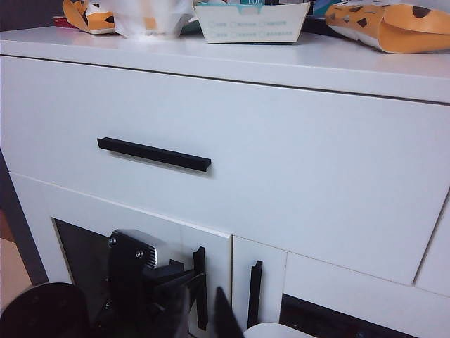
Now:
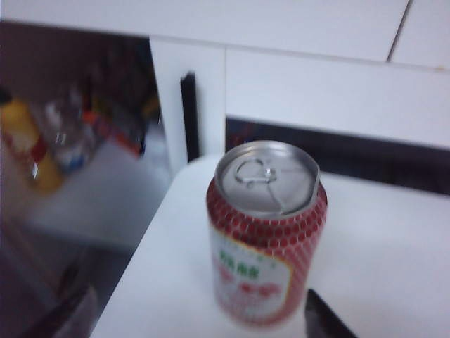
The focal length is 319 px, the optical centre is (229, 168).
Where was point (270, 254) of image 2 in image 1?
out of view
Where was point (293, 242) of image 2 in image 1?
out of view
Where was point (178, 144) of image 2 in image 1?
[240, 301]
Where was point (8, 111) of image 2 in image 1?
hidden
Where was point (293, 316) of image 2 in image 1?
out of view
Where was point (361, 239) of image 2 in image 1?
out of view
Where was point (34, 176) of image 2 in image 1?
hidden
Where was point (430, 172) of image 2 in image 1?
out of view
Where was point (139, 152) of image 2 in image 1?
hidden
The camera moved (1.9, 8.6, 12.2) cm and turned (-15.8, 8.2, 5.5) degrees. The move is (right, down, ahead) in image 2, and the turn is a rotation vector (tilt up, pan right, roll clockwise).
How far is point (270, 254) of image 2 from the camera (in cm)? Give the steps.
In image 1: out of view, so can't triangulate
Estimated depth ≈ 15.6 cm
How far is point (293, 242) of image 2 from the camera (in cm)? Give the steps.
In image 1: out of view, so can't triangulate
Estimated depth ≈ 15.3 cm
